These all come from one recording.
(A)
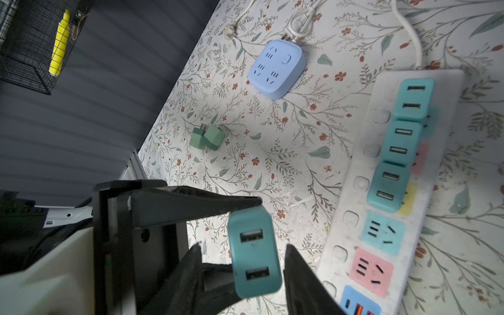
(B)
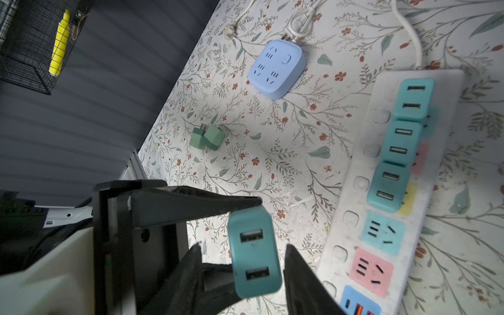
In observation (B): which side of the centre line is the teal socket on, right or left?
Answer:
right
